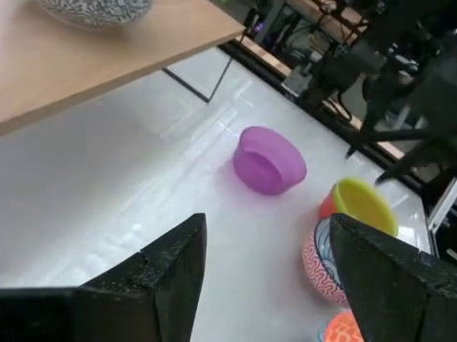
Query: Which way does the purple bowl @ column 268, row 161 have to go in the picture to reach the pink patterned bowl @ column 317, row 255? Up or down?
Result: Down.
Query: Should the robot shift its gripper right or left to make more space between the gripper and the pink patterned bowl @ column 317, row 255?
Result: Left.
